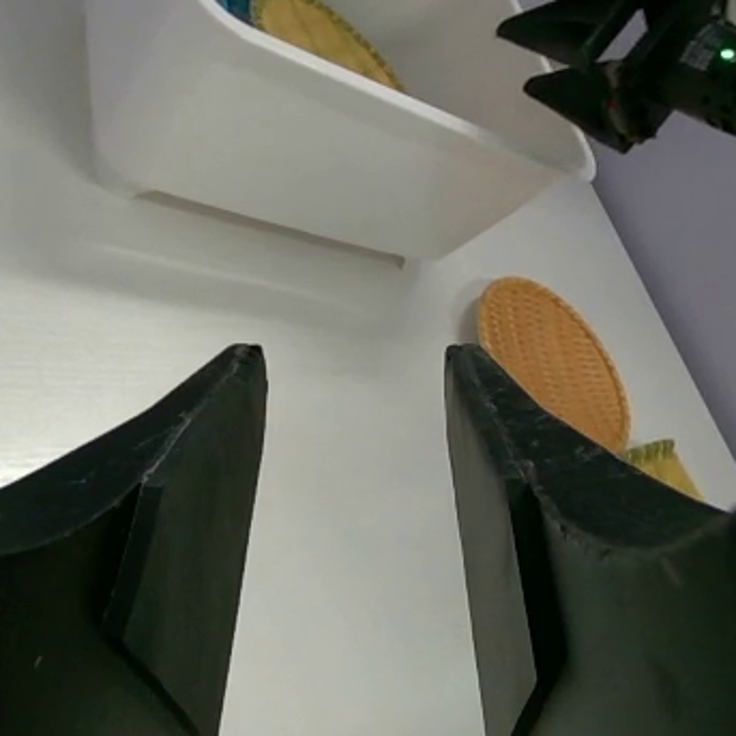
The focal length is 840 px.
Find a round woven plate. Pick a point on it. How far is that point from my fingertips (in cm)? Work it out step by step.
Where the fingertips would meet: at (350, 357), depth ≈ 14.9 cm
Round woven plate: at (533, 333), depth ≈ 73.3 cm
Forward = object depth - fingertip depth = 73.3 - 14.9 = 58.4 cm
Right of the fingertips ≈ 13.6 cm
Down from the fingertips ≈ 4.3 cm
Total distance = sqrt(forward^2 + right^2 + down^2) = sqrt(58.4^2 + 13.6^2 + 4.3^2) = 60.1 cm
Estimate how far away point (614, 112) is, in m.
0.514
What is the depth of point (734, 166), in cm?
94.4
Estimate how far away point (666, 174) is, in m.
1.007
